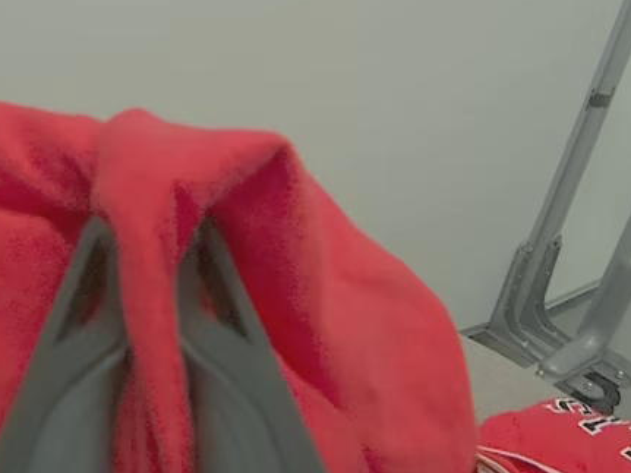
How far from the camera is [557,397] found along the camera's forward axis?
2.167 feet

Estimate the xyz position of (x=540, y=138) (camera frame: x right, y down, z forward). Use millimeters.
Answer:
(356, -162, 1232)

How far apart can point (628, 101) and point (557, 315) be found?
385mm

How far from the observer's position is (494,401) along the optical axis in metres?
0.640

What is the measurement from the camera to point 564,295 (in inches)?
53.57

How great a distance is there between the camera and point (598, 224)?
131.7cm

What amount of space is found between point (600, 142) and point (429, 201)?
14.93 inches

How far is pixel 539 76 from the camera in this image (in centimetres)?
114.3

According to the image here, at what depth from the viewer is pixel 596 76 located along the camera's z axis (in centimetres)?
125.8

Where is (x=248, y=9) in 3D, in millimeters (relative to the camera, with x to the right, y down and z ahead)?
(-65, -228, 704)

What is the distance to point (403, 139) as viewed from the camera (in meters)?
0.981

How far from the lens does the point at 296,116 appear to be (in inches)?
32.31

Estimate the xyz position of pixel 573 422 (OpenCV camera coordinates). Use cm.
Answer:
(18.6, 13.5, 58.2)

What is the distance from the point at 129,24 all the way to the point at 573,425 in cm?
48.1

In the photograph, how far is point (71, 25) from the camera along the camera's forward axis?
579 millimetres
